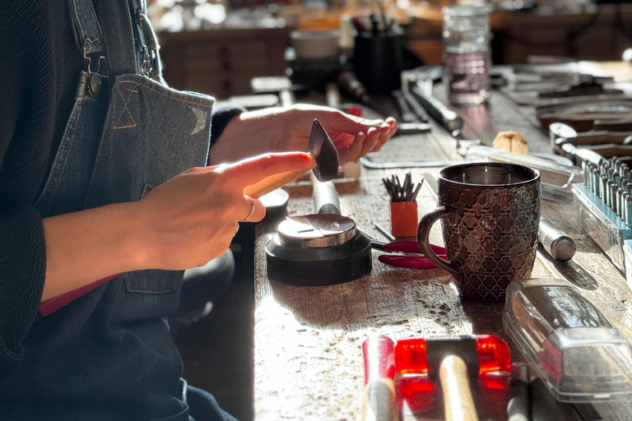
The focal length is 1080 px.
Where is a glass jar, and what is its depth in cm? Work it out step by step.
Pixel: (467, 53)
Edges: (466, 6), (468, 104)
Size in the image = √((468 − 466)² + (104 − 6)²) = 98 px
Physical size ≈ 16.7 cm
Distance = focal length × physical size ÷ size in the image = 1080 × 16.7 ÷ 98 = 184.0 cm
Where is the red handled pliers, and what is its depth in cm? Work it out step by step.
Pixel: (406, 258)
Edges: (371, 246), (447, 259)
Size in the image = √((447 − 371)² + (259 − 246)²) = 77 px
Physical size ≈ 7.1 cm
Distance = focal length × physical size ÷ size in the image = 1080 × 7.1 ÷ 77 = 99.6 cm
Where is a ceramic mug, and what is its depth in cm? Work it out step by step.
Pixel: (486, 226)
Edges: (476, 300), (493, 164)
Size in the image = √((493 − 476)² + (300 − 164)²) = 137 px
Physical size ≈ 11.4 cm
Distance = focal length × physical size ÷ size in the image = 1080 × 11.4 ÷ 137 = 89.9 cm
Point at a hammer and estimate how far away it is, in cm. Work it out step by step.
Pixel: (318, 164)
Edges: (250, 196), (335, 146)
Size in the image = √((335 − 250)² + (196 − 146)²) = 99 px
Physical size ≈ 8.9 cm
Distance = focal length × physical size ÷ size in the image = 1080 × 8.9 ÷ 99 = 97.1 cm
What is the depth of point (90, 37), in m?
0.951
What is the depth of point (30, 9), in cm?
88.8
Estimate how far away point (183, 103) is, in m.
0.998
